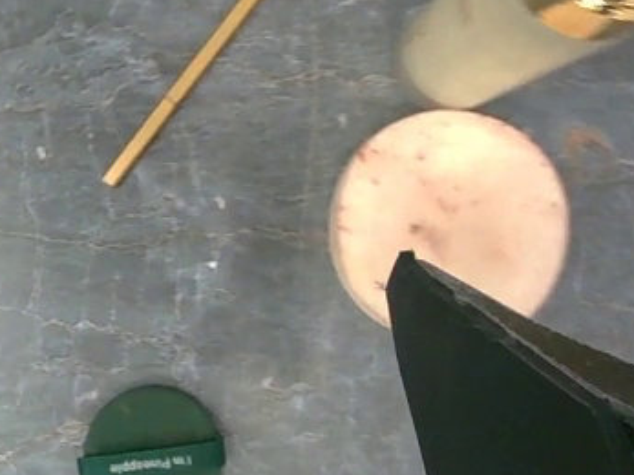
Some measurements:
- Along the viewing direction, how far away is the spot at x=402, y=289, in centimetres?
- 14.9 centimetres.
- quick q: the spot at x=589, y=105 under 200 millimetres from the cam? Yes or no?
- No.
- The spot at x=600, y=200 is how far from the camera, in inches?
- 13.1 inches.
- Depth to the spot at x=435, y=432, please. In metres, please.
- 0.133 metres.
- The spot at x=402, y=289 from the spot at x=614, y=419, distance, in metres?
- 0.067 metres.
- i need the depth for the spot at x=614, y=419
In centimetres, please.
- 8.4 centimetres.
